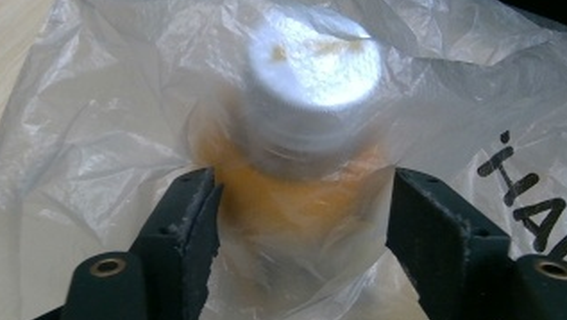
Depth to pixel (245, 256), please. Approx. 10.2 centimeters.
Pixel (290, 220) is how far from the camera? Approx. 9.0 centimeters.
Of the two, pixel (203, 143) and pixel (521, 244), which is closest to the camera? Pixel (203, 143).
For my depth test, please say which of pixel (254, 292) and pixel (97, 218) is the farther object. Pixel (97, 218).
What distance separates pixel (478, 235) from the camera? Approx. 7.1 centimeters.
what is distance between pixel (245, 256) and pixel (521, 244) Approx. 15.2 centimeters.
